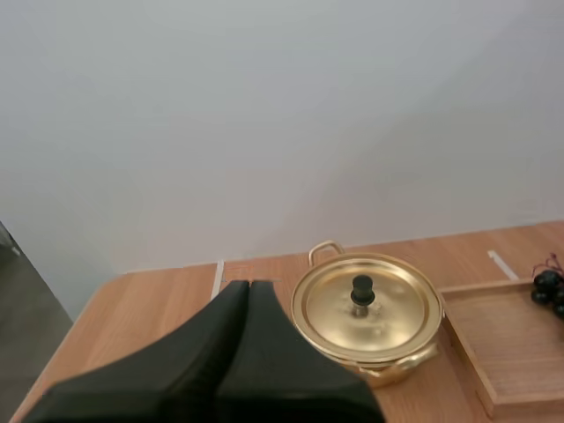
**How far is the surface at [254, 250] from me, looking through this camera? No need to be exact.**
The estimated depth of the surface at [254, 250] from the camera is 24in.

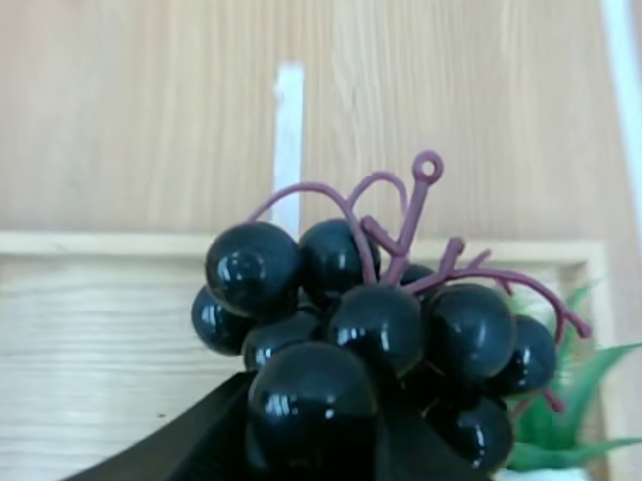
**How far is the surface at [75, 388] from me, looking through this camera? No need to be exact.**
The estimated depth of the surface at [75, 388] from the camera is 9in.

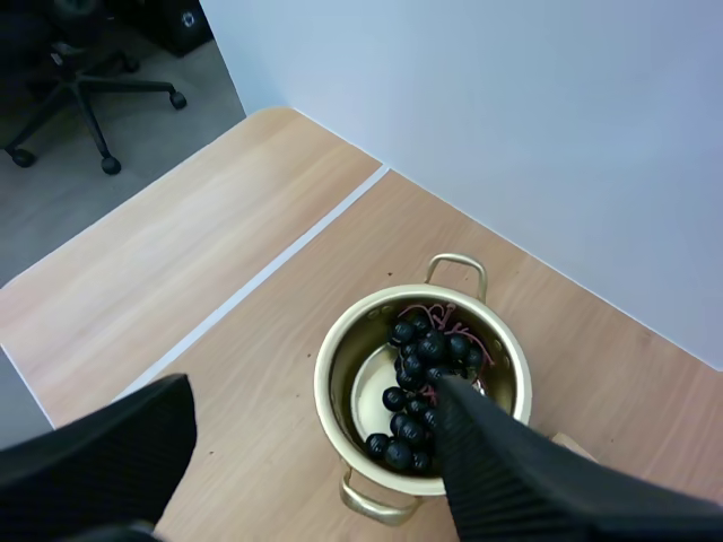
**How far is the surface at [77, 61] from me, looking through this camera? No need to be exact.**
The estimated depth of the surface at [77, 61] from the camera is 71in.

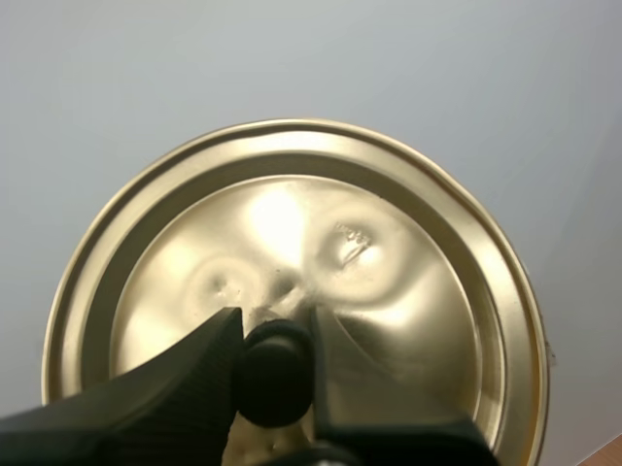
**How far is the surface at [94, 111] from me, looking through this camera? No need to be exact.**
The estimated depth of the surface at [94, 111] from the camera is 14in.

